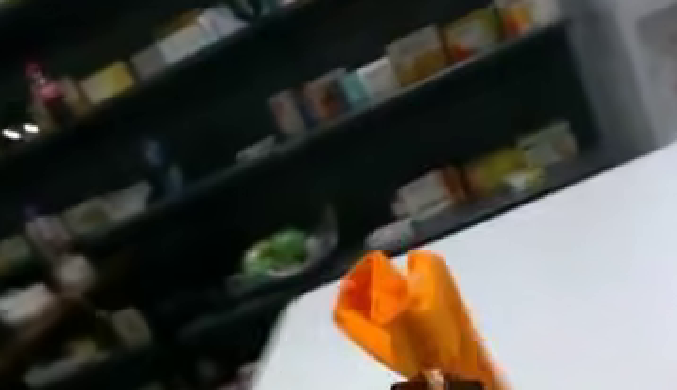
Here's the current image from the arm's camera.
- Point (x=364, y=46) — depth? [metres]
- That's 1.839 m.
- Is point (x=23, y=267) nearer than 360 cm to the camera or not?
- yes
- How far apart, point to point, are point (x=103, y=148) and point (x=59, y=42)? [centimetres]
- I'd say 32.3 cm.
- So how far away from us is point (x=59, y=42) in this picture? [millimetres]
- About 1934 mm from the camera.
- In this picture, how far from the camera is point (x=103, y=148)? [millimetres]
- 2031 mm, roughly.
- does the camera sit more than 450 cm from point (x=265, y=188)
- no
